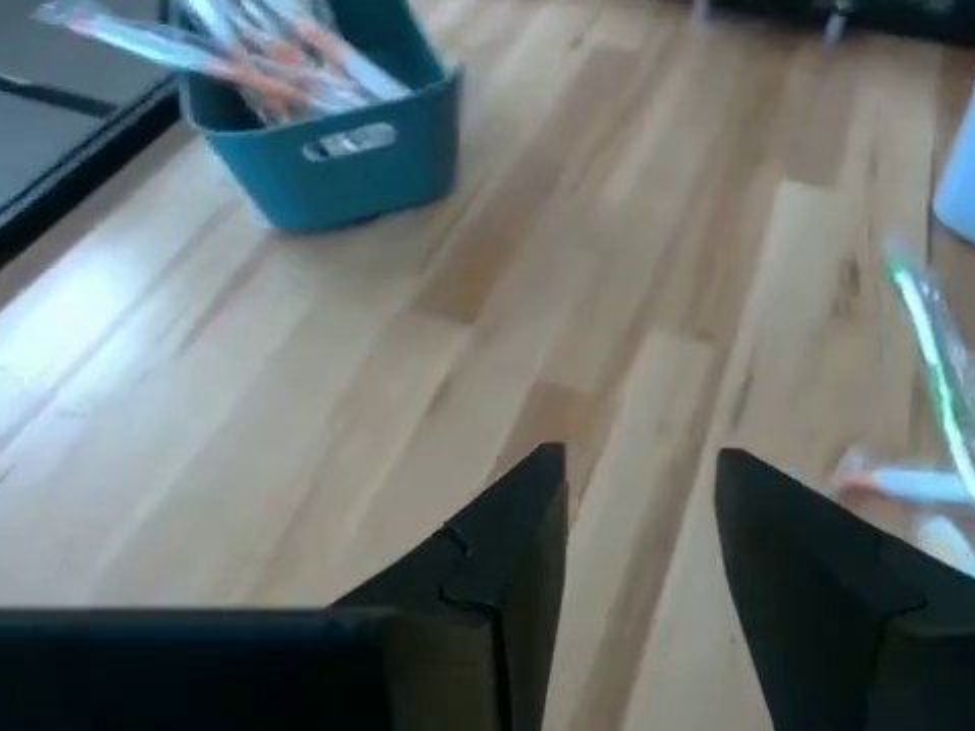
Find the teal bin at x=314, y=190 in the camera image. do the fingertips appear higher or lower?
The fingertips are lower in the camera image.
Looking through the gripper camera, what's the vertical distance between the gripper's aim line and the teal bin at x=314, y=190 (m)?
Offset is 0.026 m up.
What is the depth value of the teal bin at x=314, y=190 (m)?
Depth: 0.363 m.
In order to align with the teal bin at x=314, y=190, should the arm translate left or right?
Hmm, left.
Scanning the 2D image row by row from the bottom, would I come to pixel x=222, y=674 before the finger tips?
Yes.
